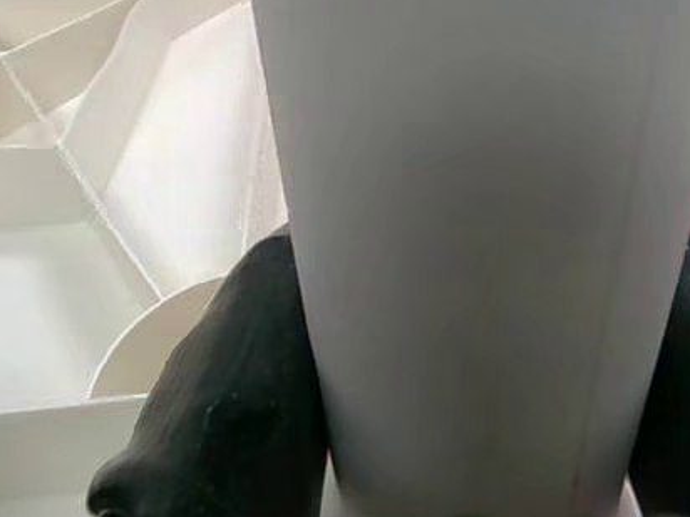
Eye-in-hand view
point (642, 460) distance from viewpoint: 7.1 cm
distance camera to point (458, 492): 7.0 cm
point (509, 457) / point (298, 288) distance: 2.6 cm
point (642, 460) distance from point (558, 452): 1.3 cm
